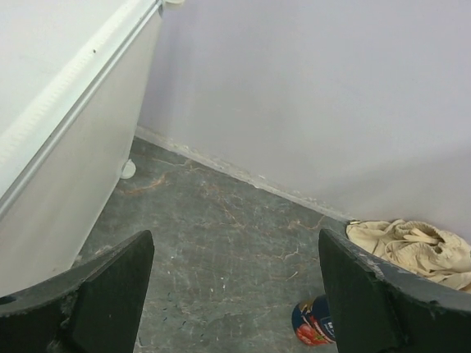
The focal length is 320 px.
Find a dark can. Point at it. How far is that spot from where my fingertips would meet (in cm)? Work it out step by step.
Where the fingertips would meet: at (234, 237), depth ≈ 14.9 cm
Dark can: at (310, 321), depth ≈ 49.4 cm
Forward = object depth - fingertip depth = 49.4 - 14.9 = 34.5 cm
Right of the fingertips ≈ 11.2 cm
Down from the fingertips ≈ 17.5 cm
Straight-line distance = √(forward² + right² + down²) = √(34.5² + 11.2² + 17.5²) = 40.3 cm
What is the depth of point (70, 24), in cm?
21.8
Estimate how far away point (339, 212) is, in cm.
68.5
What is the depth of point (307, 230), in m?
0.64
